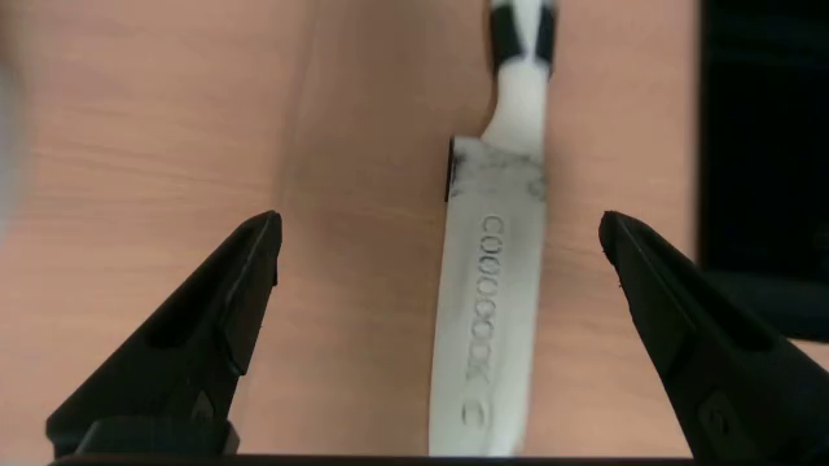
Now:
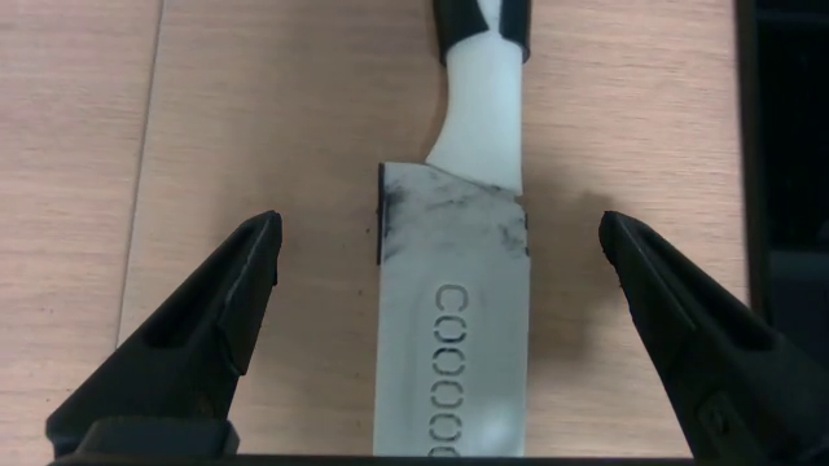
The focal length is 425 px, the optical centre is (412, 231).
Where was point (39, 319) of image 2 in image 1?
[205, 230]
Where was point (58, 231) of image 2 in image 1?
[221, 172]
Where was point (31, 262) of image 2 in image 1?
[202, 191]
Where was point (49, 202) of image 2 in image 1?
[217, 152]
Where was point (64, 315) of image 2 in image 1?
[221, 229]
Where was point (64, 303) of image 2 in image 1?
[222, 221]
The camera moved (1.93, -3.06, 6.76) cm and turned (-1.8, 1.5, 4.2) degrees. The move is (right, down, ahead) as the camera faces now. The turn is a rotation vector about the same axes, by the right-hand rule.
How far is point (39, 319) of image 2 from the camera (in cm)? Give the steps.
In image 1: (205, 230)
Lens distortion: small
Corrected for the turn = (205, 230) rotated by (1.8, -1.5, -4.2) degrees = (191, 232)
Shift in x = 191 - 39 = 152 px
Pixels from centre = 191 - 412 = -221 px
Depth = (focal length * move right - pixels from centre * move ahead) / shift = (425 * 1.93 - (-221) * 6.76) / 152 = (820.25 - (-1493.96)) / 152 = 2314.21 / 152 = 15.2 cm
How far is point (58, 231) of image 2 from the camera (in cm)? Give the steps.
In image 1: (221, 172)
Lens distortion: small
Corrected for the turn = (221, 172) rotated by (1.8, -1.5, -4.2) degrees = (202, 172)
Shift in x = 202 - 58 = 144 px
Pixels from centre = 202 - 412 = -210 px
Depth = (focal length * move right - pixels from centre * move ahead) / shift = (425 * 1.93 - (-210) * 6.76) / 144 = (820.25 - (-1419.6)) / 144 = 2239.85 / 144 = 15.6 cm
